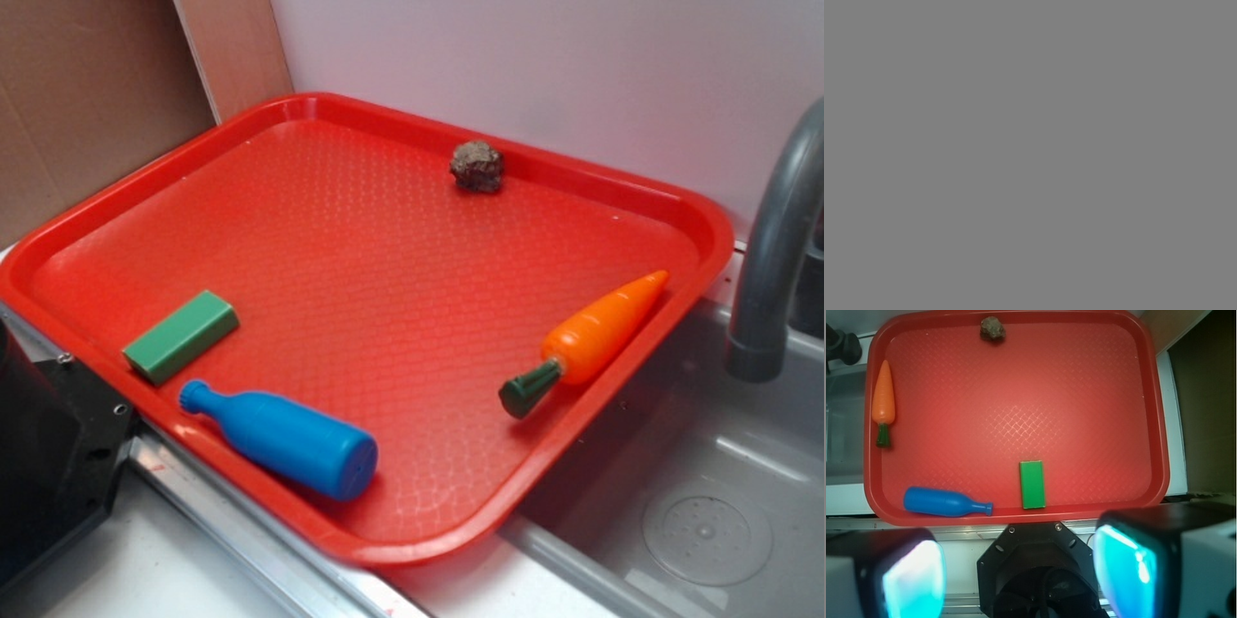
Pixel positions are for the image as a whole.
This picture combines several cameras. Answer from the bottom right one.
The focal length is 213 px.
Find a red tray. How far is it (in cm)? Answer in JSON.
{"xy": [1153, 406], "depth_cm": 29.8}
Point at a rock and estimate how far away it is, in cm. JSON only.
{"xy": [991, 328], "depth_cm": 28.0}
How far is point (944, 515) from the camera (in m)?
0.28
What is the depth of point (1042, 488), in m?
0.28
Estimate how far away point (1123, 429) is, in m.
0.30
